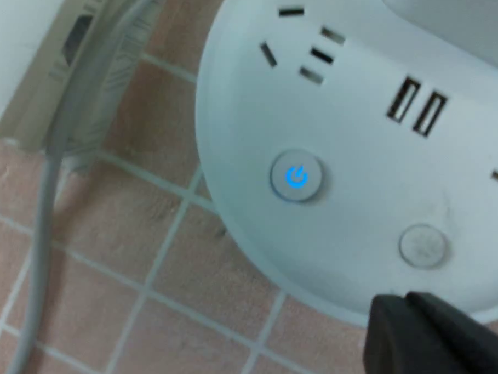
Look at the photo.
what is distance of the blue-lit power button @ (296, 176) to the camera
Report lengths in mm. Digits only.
158
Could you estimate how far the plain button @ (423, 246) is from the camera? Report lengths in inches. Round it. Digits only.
6
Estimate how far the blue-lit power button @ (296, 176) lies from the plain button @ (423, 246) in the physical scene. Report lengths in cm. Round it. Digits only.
4
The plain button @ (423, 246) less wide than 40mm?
yes
